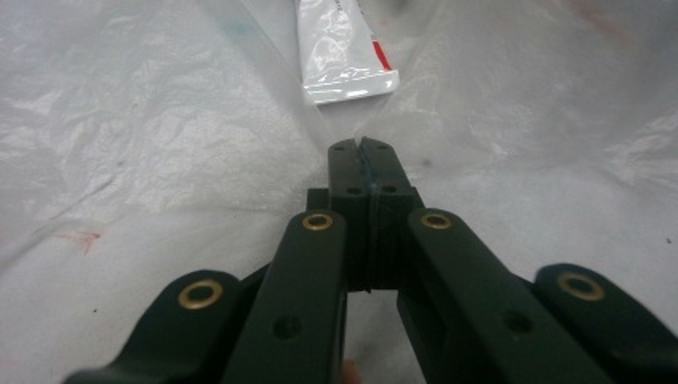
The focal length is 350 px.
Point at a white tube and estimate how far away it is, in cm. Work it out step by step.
Location: (347, 72)
Edges: (299, 53), (377, 44)
Apparent span = √((377 − 299)² + (53 − 44)²) = 79 px
Actual span ≈ 2.8 cm
Distance from the camera = focal length × actual span / apparent span = 350 × 2.8 / 79 = 12.4 cm
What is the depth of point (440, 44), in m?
0.136
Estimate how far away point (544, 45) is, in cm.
13.8
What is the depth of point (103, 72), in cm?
12.3
